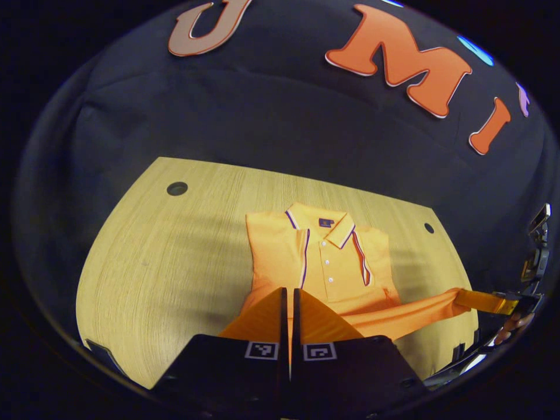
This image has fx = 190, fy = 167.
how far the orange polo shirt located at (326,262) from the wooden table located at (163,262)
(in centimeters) Estimated: 34.8 centimeters.
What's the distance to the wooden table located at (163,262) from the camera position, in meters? The camera is 0.306 meters from the wooden table located at (163,262).
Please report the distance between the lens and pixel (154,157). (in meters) Its depth is about 0.572 meters.
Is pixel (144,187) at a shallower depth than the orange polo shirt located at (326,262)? no
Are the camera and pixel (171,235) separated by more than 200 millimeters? yes
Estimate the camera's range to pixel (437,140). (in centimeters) Pixel (437,140) sits about 37.1 centimeters away.
